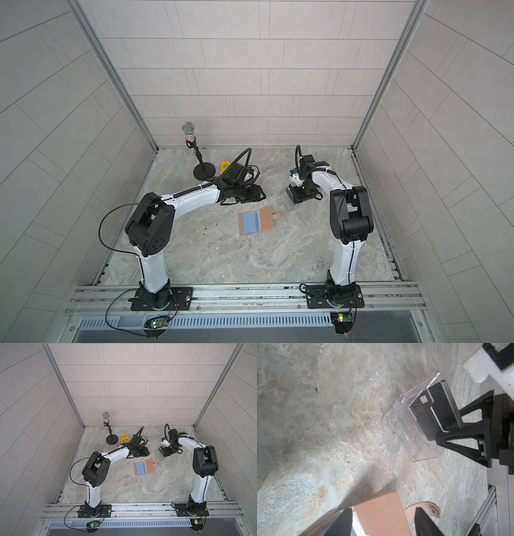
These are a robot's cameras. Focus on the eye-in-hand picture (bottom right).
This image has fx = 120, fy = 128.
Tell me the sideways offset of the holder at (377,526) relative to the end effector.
Left: 9mm
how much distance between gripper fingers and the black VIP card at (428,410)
Approximately 142mm
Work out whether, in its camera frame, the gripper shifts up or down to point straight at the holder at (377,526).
Down
